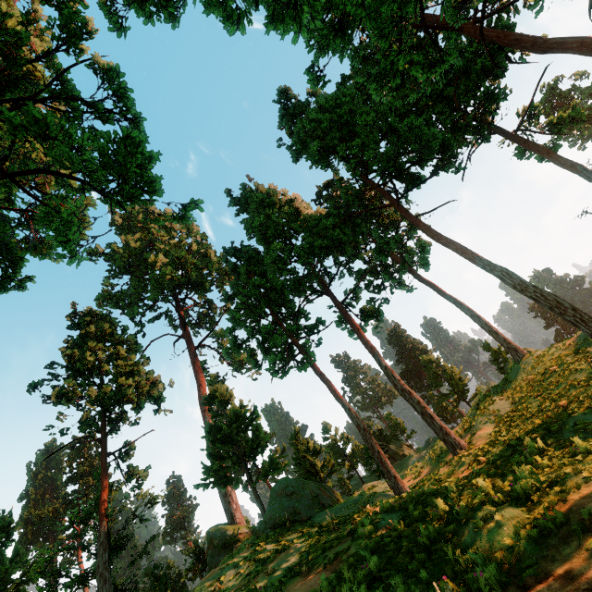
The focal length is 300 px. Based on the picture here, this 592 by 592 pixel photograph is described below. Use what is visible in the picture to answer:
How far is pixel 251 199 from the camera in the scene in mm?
28516

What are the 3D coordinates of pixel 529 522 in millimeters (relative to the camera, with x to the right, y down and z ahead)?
(4808, 4656, 6094)

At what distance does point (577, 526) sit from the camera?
202 inches

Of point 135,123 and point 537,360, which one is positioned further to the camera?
point 537,360

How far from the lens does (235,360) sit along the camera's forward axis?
1729 inches

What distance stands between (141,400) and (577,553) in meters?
28.8

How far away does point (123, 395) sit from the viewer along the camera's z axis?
25.3 metres

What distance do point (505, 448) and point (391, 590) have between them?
8857mm

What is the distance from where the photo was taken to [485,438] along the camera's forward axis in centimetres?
1532

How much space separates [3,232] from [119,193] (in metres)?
15.0

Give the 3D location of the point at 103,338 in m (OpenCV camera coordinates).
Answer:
(-20.62, 4.50, 31.64)

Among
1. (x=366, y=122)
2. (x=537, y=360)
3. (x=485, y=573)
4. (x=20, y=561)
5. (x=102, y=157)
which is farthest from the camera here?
(x=20, y=561)

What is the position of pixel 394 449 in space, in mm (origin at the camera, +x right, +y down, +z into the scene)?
(15913, 24728, 47812)

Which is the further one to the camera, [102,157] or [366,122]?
[366,122]

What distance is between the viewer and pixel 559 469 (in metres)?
8.38

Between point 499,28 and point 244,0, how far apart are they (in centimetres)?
2227

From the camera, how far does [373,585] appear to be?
6918 mm

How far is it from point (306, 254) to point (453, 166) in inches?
500

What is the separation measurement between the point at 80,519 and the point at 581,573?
32.3 m

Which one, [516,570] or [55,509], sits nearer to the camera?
[516,570]

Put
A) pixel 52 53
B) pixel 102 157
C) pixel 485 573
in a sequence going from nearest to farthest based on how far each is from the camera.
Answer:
pixel 485 573
pixel 102 157
pixel 52 53

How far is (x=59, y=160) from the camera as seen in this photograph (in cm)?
795

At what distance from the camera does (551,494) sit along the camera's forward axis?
6.43 metres
